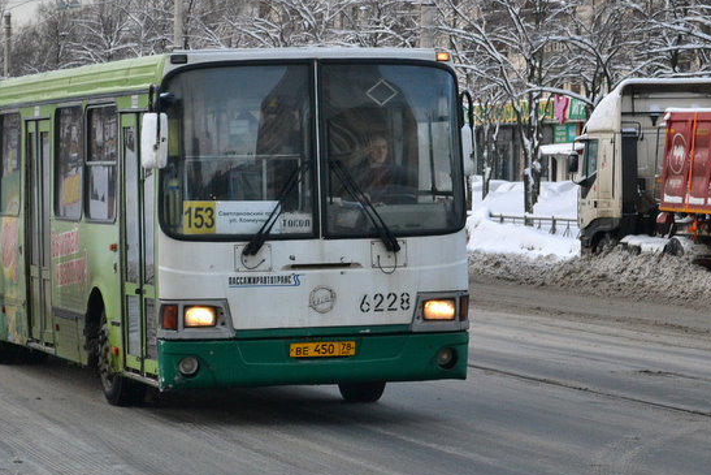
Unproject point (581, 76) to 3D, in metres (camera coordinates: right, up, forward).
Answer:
(7.37, 5.26, 54.73)

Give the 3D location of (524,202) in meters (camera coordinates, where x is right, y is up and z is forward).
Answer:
(5.60, 1.17, 55.70)

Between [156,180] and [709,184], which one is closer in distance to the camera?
[156,180]

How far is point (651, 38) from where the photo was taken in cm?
4615

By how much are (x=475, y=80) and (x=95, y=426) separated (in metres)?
44.4

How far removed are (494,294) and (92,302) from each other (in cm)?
1383

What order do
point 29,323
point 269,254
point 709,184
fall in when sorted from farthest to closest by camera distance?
point 709,184
point 29,323
point 269,254

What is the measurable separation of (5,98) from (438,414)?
5.59 meters

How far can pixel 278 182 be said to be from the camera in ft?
36.9

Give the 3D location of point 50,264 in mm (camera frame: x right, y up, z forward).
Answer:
(-2542, -228, 13814)

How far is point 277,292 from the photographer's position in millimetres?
11160

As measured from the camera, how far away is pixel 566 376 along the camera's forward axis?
14.5 metres

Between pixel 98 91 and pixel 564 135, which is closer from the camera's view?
pixel 98 91

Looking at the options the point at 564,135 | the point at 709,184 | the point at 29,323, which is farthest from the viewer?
the point at 564,135

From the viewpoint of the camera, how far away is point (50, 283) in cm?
1382

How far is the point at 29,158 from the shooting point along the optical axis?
1440cm

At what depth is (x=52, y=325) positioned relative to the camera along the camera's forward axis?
1377 cm

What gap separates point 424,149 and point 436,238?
63 centimetres

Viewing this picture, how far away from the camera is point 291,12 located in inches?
2420

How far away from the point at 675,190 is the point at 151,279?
1904 cm

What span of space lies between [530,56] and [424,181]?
40.7 metres

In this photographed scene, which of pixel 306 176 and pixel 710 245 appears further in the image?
pixel 710 245

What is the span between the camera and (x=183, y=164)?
11.2 m
